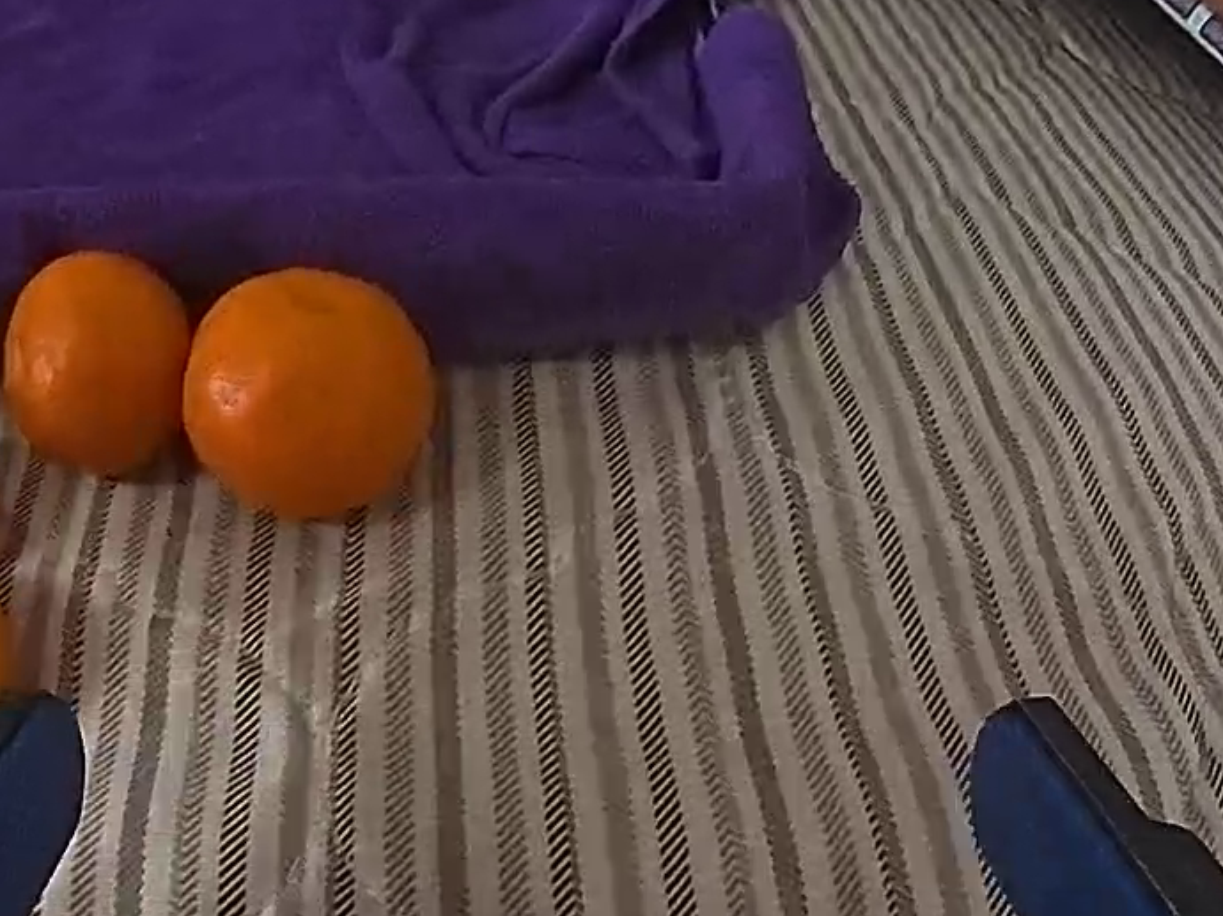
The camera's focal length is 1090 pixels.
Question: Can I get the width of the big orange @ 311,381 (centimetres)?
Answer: About 4.1 centimetres across.

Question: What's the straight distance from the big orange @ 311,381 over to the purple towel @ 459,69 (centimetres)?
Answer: Close to 13.0 centimetres.

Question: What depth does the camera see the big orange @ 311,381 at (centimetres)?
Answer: About 17.0 centimetres from the camera.

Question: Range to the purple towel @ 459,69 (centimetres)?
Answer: About 27.1 centimetres.

